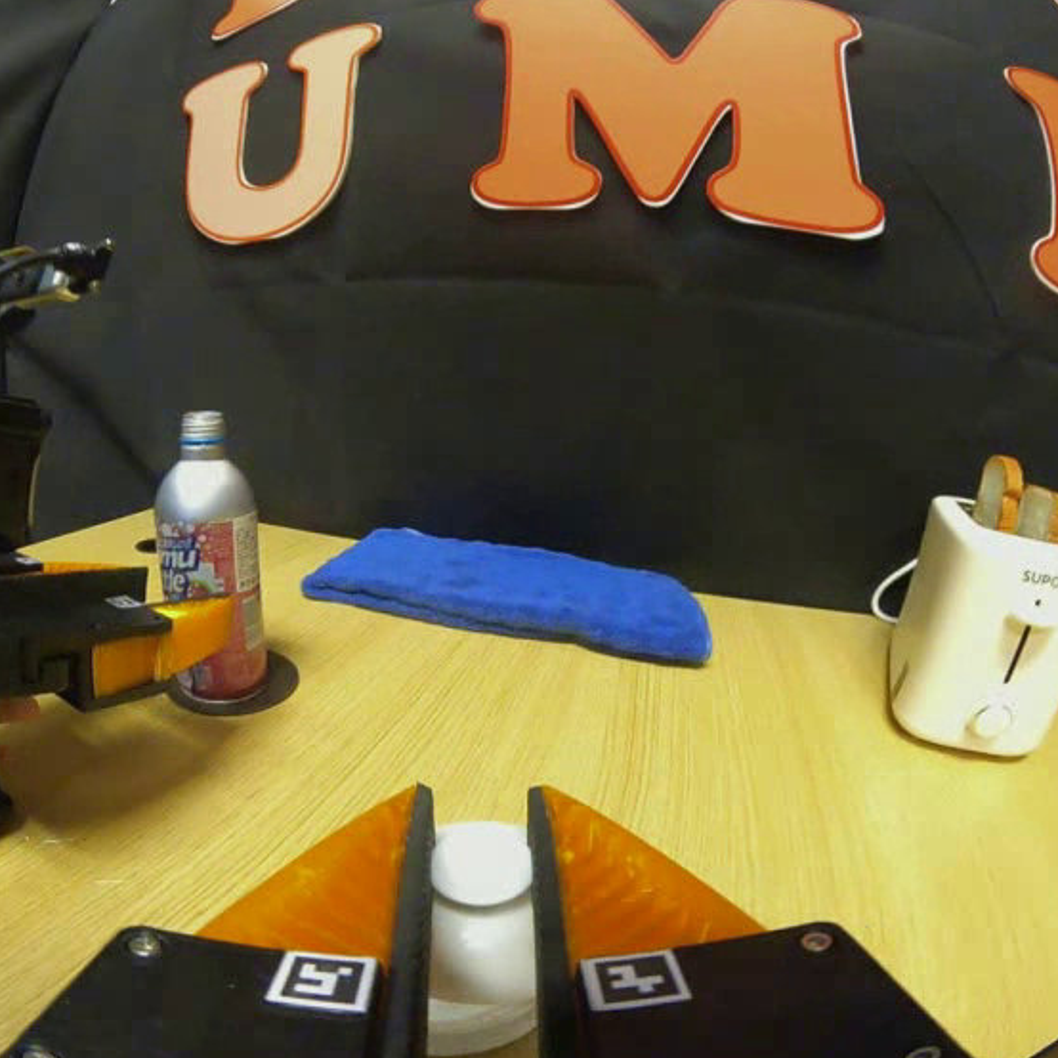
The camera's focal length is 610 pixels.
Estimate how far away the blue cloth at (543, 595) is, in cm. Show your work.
Real size ≈ 36.6 cm
Edges: (329, 559), (706, 623)
Size in the image = sqrt((706 - 329)^2 + (623 - 559)^2) = 382 px
Depth = focal length * real size / size in the image = 610 * 36.6 / 382 = 58.4 cm
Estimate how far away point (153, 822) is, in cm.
25.5
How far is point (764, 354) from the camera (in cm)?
47.9
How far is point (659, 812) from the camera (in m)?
0.291
